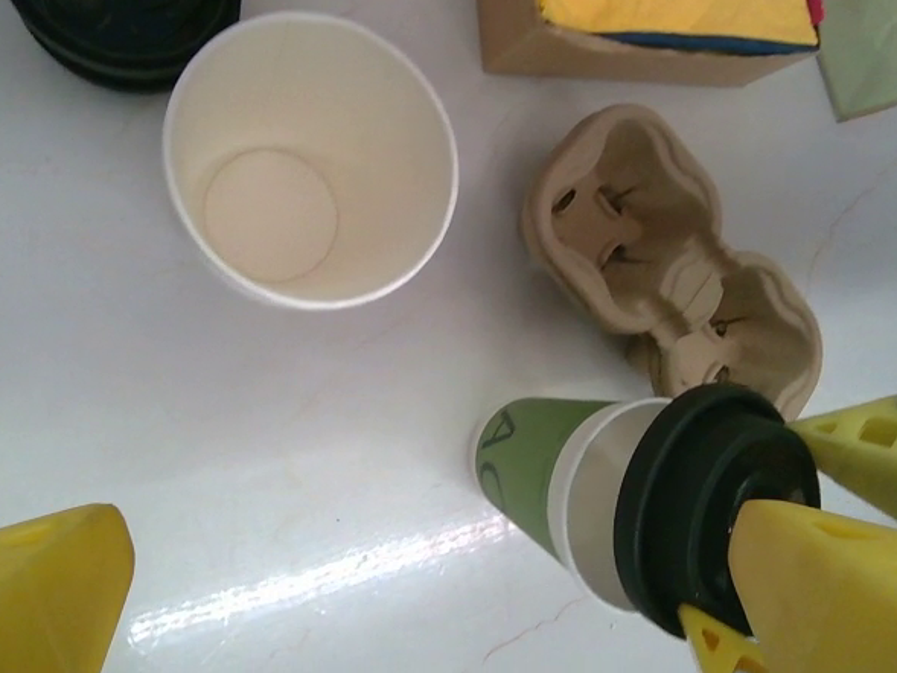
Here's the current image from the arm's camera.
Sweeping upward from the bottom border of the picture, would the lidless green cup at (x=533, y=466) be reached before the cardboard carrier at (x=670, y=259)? yes
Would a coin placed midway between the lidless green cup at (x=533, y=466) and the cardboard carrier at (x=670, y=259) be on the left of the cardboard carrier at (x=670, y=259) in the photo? yes
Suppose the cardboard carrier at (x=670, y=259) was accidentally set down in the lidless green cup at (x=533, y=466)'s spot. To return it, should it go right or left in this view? right
